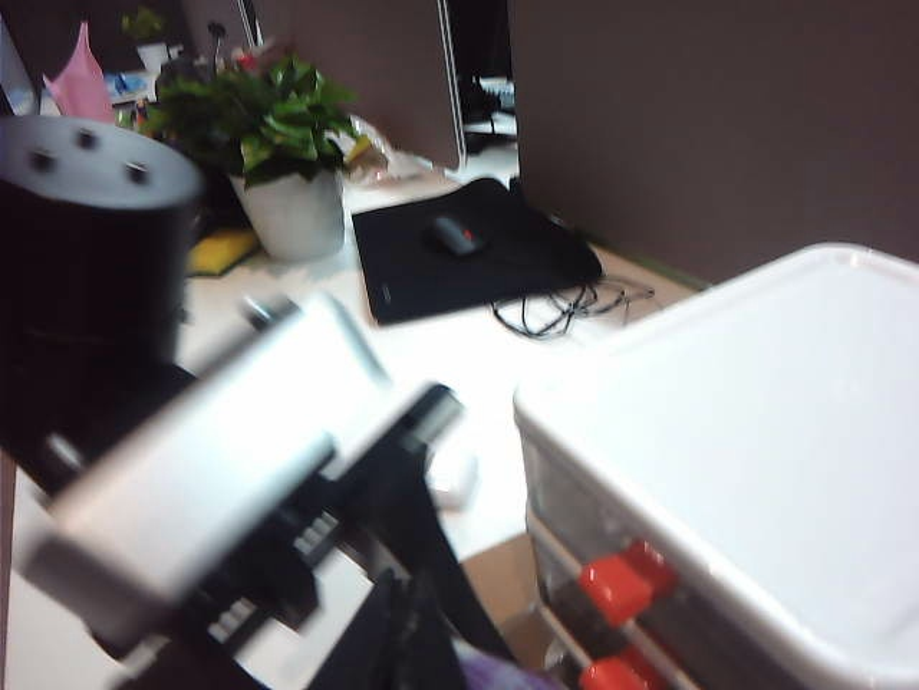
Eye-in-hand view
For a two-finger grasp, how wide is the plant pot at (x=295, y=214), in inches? 5.1 inches.
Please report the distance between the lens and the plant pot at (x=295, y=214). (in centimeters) 90.6 centimeters.
